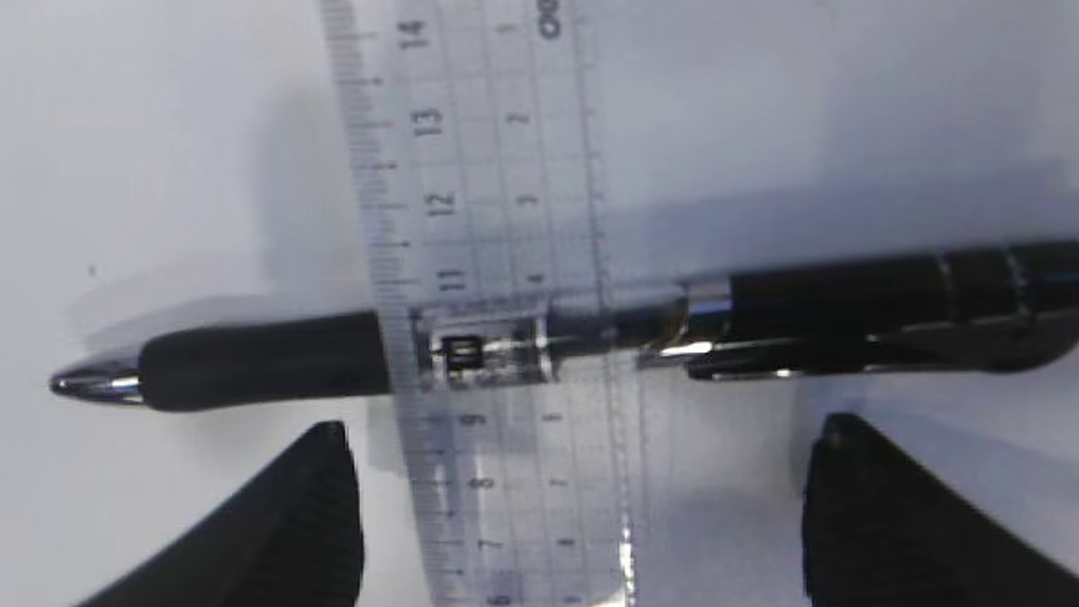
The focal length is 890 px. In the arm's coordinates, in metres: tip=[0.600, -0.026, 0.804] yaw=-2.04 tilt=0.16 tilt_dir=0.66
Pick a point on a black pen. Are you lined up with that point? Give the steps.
Black pen: pixel (600, 331)
Where the gripper would land: (576, 443)
Error right in the image ≈ 0.004 m
Error up in the image ≈ 0.017 m
Image right, in the arm's axes = (cos(yaw), sin(yaw)) = (cos(-2.04), sin(-2.04)) = (-0.452, -0.892)
Image up, in the arm's axes = (-sin(yaw), cos(yaw)) = (0.892, -0.452)
Move = error right * image right + error up * image up = 0.004 * (-0.452, -0.892) + 0.017 * (0.892, -0.452) = (0.013, -0.011) m
Goal = tip + move = (0.600, -0.026) + (0.013, -0.011) = (0.613, -0.037) m
Length of the move = sqrt(0.013^2 + (-0.011)^2) = 0.017 m
Lined up (within 0.02 m)? 0.017 < 0.02, so yes
